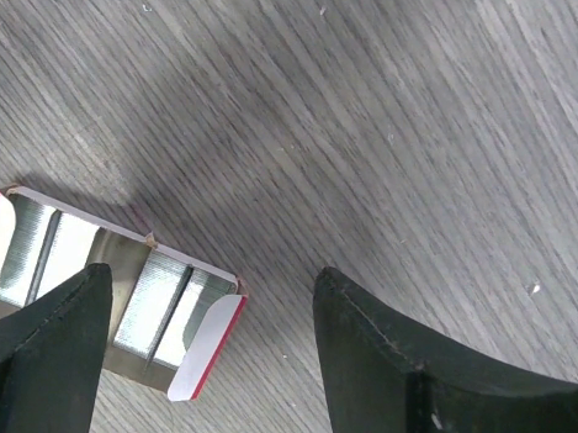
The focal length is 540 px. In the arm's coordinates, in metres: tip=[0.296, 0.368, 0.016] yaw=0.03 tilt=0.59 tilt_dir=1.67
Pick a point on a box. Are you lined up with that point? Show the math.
Box: pixel (180, 301)
Where the gripper would land: (208, 277)
Gap right in the picture ≈ -0.007 m
Gap up in the picture ≈ -0.008 m
Picture right, in the arm's axes = (cos(yaw), sin(yaw)) = (cos(0.03), sin(0.03)) = (1.000, 0.030)
Picture up, in the arm's axes = (-sin(yaw), cos(yaw)) = (-0.030, 1.000)
Move = gap right · picture right + gap up · picture up = -0.007 · (1.000, 0.030) + (-0.008) · (-0.030, 1.000) = (-0.007, -0.008) m
Goal = tip + move = (0.296, 0.368) + (-0.007, -0.008) = (0.289, 0.360) m
Distance to move = √((-0.007)² + (-0.008)²) = 0.011 m
Lined up (within 0.02 m)? 0.011 < 0.02, so yes
